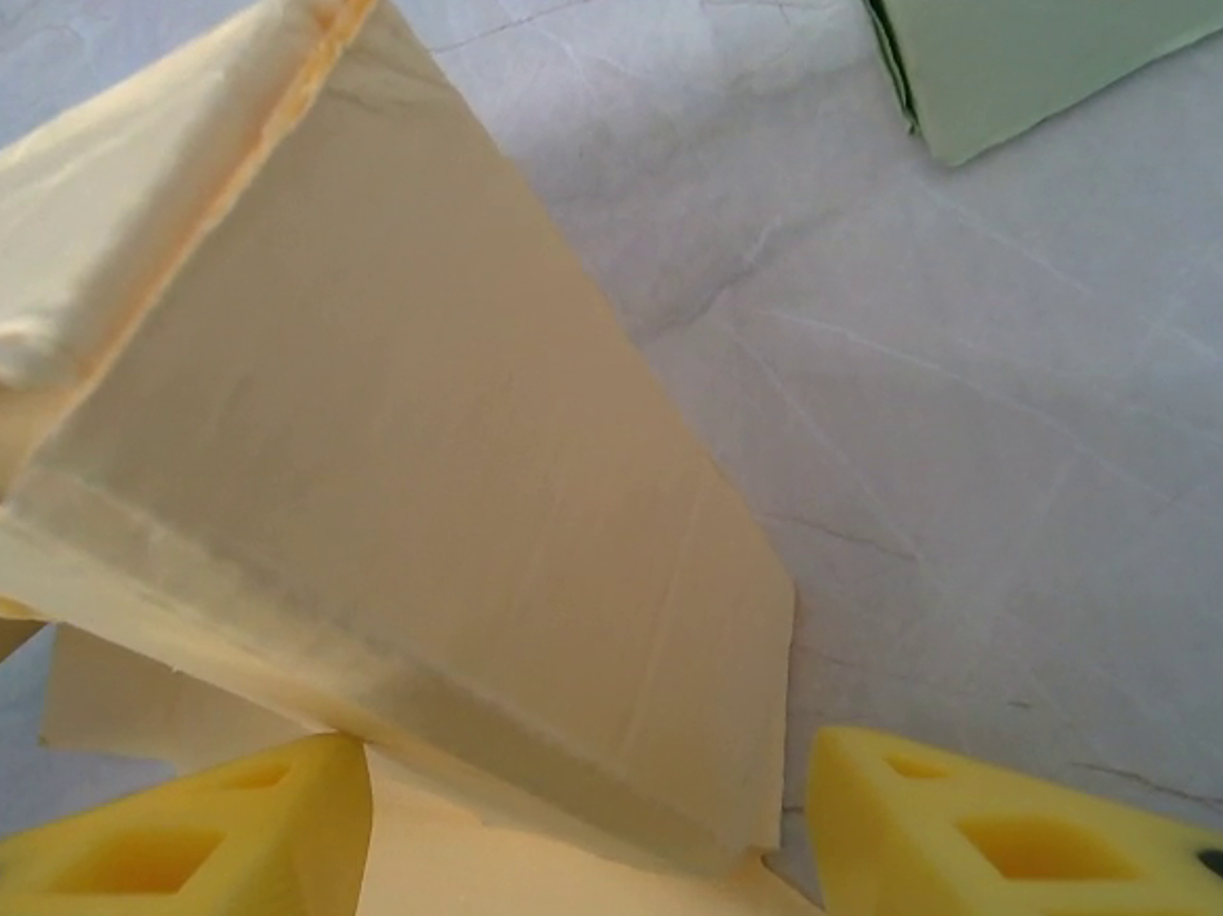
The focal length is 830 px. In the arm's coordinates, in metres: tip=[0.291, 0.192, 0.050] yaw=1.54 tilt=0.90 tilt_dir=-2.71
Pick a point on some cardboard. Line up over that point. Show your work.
Cardboard: pixel (351, 459)
Where the gripper would land: (585, 772)
Gap right in the picture ≈ 0.006 m (measured in the arm's xy plane; from this camera angle, the point appears left of the landing spot)
Gap up in the picture ≈ 0.024 m
Picture right, in the arm's axes = (cos(yaw), sin(yaw)) = (cos(1.54), sin(1.54)) = (0.031, 1.000)
Picture up, in the arm's axes = (-sin(yaw), cos(yaw)) = (-1.000, 0.031)
Move = gap right * picture right + gap up * picture up = 0.006 * (0.031, 1.000) + 0.024 * (-1.000, 0.031) = (-0.024, 0.007) m
New position = tip + move = (0.291, 0.192) + (-0.024, 0.007) = (0.267, 0.199) m
Distance to move = sqrt((-0.024)^2 + 0.007^2) = 0.025 m
Lined up before moving (within 0.02 m)? 0.025 >= 0.02, so no
